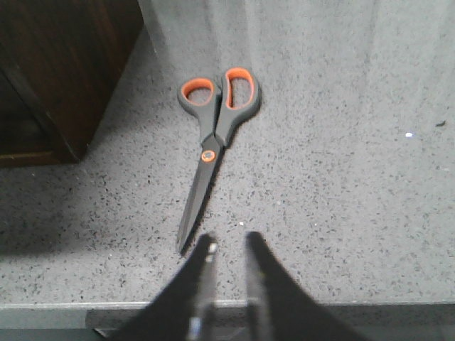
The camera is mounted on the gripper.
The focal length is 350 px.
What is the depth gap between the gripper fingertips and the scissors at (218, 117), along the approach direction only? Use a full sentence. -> In the gripper's forward direction, the gap from the tips to the scissors at (218, 117) measures 20.5 centimetres.
